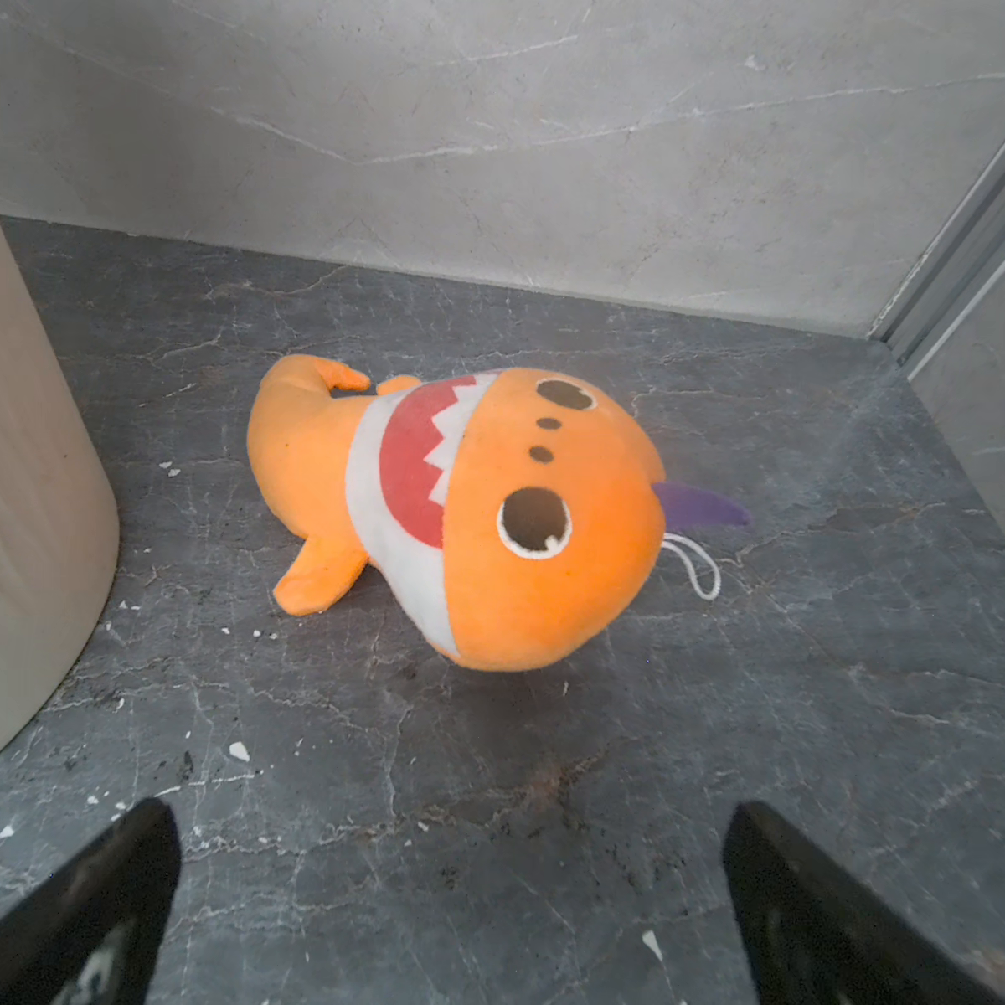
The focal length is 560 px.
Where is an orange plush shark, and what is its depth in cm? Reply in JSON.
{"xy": [487, 483], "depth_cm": 18.8}
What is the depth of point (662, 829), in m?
0.21
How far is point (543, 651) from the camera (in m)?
0.20
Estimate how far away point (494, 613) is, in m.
0.19
